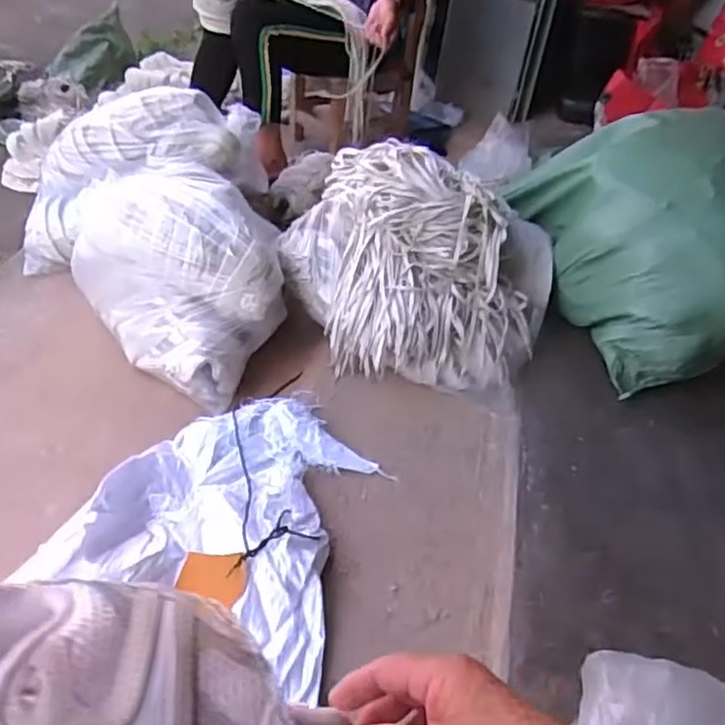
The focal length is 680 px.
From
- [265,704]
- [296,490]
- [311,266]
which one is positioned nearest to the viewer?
[265,704]

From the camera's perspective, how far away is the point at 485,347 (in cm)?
127.4

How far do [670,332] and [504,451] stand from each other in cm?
38.7

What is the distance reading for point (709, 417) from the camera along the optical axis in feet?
4.35

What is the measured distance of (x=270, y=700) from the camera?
0.836 ft

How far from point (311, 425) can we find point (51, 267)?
2.752 feet

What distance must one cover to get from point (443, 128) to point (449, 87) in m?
0.29

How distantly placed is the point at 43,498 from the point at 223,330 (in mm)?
405

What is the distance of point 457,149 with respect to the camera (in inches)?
99.87

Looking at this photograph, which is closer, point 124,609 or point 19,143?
point 124,609

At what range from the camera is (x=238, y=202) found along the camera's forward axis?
4.319 feet

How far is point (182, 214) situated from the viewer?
1.24m

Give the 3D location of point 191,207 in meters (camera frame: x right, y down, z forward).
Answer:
(-0.318, -0.289, 1.255)

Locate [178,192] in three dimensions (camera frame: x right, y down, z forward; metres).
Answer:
(-0.353, -0.326, 1.292)

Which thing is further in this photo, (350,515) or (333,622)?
(350,515)

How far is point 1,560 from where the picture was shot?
1003 millimetres

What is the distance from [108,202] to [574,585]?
1093 mm

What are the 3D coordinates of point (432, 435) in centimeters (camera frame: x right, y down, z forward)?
(12.6, 13.2, 121.4)

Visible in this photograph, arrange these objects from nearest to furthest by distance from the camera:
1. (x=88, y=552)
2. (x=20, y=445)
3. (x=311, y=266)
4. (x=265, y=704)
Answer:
1. (x=265, y=704)
2. (x=88, y=552)
3. (x=20, y=445)
4. (x=311, y=266)

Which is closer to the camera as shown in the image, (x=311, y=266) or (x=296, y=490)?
(x=296, y=490)

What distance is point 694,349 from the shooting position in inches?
50.13

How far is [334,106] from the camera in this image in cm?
201.8

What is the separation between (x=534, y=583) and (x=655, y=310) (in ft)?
1.87
